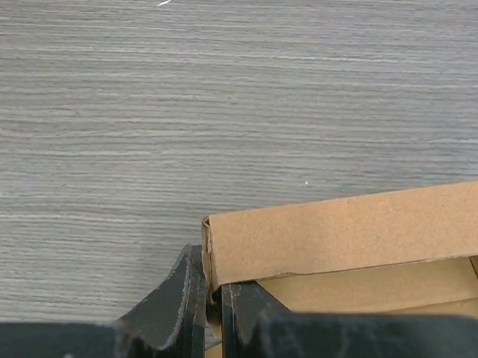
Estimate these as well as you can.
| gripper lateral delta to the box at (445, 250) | right: 6.4 centimetres |
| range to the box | 10.6 centimetres |
